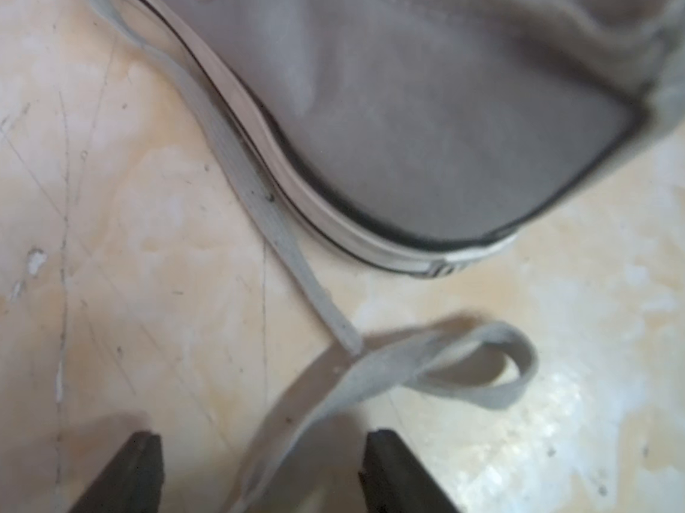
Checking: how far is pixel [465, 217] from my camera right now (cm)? The camera is 8.0 centimeters from pixel [465, 217].
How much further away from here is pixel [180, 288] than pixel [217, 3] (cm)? Roughly 2.3 centimeters.
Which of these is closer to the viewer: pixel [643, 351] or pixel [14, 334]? Pixel [14, 334] is the nearer one.
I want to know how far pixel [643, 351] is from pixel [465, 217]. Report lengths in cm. Straight line: 7.6 centimeters.
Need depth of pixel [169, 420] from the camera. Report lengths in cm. Maybe 9.9 centimeters.
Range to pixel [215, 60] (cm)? Its depth is about 9.9 centimeters.
